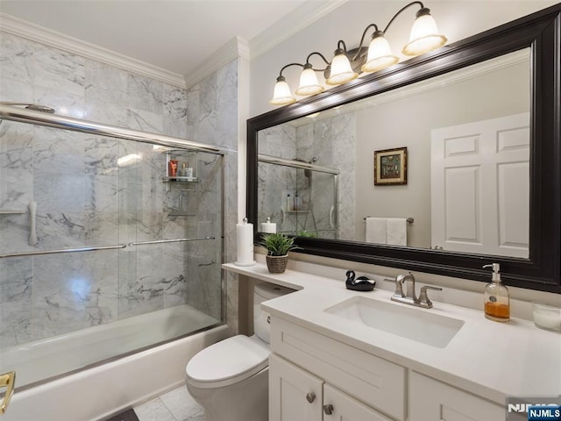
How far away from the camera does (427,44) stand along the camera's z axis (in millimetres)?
1146

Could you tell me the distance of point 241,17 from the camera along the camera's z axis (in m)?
1.83

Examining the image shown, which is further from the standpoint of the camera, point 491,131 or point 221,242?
point 221,242

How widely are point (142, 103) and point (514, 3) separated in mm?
2613

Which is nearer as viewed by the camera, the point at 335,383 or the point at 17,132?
the point at 335,383

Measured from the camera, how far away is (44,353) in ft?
6.07

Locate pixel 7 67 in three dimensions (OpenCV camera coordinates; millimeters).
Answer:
(-1885, -990, 1874)

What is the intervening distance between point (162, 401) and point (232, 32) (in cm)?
258

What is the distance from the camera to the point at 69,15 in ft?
5.95

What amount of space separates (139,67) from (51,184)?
1.25 meters

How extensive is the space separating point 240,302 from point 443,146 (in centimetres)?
172

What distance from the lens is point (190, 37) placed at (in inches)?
81.0

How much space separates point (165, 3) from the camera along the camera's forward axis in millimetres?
1700

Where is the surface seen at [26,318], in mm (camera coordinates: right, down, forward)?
(-1780, 759, 1903)

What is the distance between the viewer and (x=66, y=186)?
2068 mm

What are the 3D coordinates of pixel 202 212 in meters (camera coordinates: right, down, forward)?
(-0.70, 0.02, 2.44)

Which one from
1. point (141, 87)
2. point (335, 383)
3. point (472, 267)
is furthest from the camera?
point (141, 87)

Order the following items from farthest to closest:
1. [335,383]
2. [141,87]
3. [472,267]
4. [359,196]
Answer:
1. [141,87]
2. [359,196]
3. [472,267]
4. [335,383]

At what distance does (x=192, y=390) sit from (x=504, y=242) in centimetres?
149

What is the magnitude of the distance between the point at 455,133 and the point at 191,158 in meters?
1.89

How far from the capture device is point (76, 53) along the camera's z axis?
2125 millimetres

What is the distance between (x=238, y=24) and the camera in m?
1.92

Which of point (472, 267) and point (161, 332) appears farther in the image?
point (161, 332)
